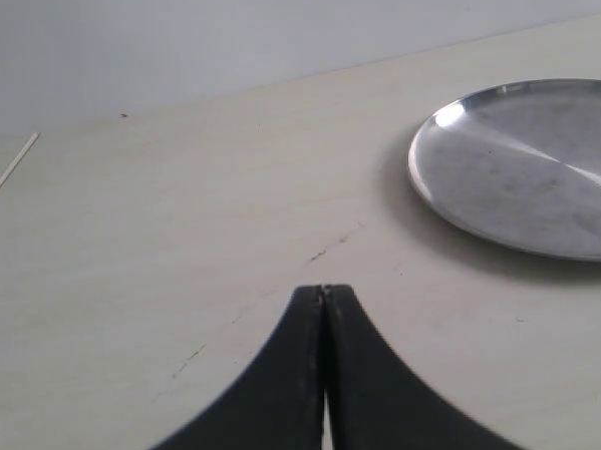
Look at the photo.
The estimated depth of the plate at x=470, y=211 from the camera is 39.2 cm.
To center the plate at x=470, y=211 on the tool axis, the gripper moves 11.9 cm right and 8.2 cm down.
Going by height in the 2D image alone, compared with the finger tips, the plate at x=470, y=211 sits higher.
